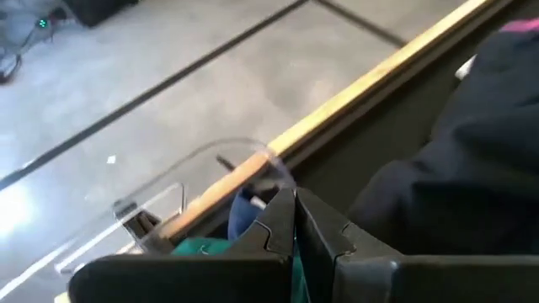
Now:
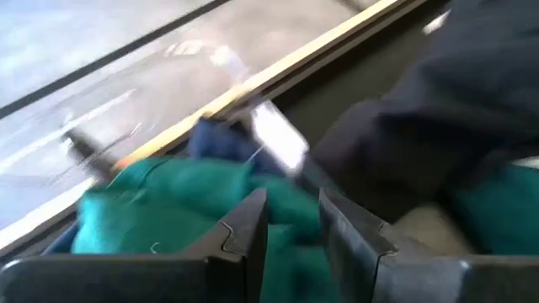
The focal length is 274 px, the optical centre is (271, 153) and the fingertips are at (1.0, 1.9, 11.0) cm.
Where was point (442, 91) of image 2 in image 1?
[482, 155]
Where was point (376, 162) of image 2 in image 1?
[414, 227]
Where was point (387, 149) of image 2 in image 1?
[425, 212]
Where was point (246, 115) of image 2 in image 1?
[274, 183]
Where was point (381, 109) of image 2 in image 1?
[415, 173]
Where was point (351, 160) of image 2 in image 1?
[388, 222]
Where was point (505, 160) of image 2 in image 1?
out of view
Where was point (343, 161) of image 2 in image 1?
[379, 223]
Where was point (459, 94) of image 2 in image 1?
[498, 159]
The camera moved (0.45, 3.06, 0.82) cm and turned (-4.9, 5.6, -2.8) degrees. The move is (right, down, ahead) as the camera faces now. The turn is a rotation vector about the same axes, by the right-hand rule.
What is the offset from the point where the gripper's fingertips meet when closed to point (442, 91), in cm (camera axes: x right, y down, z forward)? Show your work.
In image 1: (482, 155)
Lens distortion: small
Without the rotation = (482, 155) rotated by (4.9, -5.6, 2.8) degrees = (443, 141)
Shift in y = 141 - 91 = 50 px
Pixels from centre = 141 - 153 = -12 px
Depth = (focal length * move down - pixels from centre * move ahead) / shift = (274 * 3.06 - (-12) * 0.82) / 50 = (838.44 - (-9.84)) / 50 = 848.28 / 50 = 17.0 cm
Right of the camera = (x - centre x) * depth / focal length = (442 - 271) * 17.0 / 274 = 10.6 cm
Down from the camera = (y - centre y) * depth / focal length = (91 - 153) * 17.0 / 274 = -3.8 cm
From the fingertips = (right, down, depth) - fingertips = (10.6, -3.8, 17.0) - (1.0, 1.9, 11.0) = (9.6, -5.7, 6.0) cm
Between the fingers? no
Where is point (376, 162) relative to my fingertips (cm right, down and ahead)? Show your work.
In image 1: (414, 227)
Lens distortion: small
Without the rotation = (414, 227) rotated by (4.9, -5.6, 2.8) degrees = (376, 206)
Shift in y = 206 - 162 = 44 px
Pixels from centre = 206 - 153 = 53 px
Depth = (focal length * move down - pixels from centre * move ahead) / shift = (274 * 3.06 - 53 * 0.82) / 44 = (838.44 - 43.46) / 44 = 794.98 / 44 = 18.1 cm
Right of the camera = (x - centre x) * depth / focal length = (376 - 271) * 18.1 / 274 = 6.9 cm
Down from the camera = (y - centre y) * depth / focal length = (162 - 153) * 18.1 / 274 = 0.6 cm
From the fingertips = (right, down, depth) - fingertips = (6.9, 0.6, 18.1) - (1.0, 1.9, 11.0) = (5.9, -1.3, 7.1) cm
Between the fingers? no
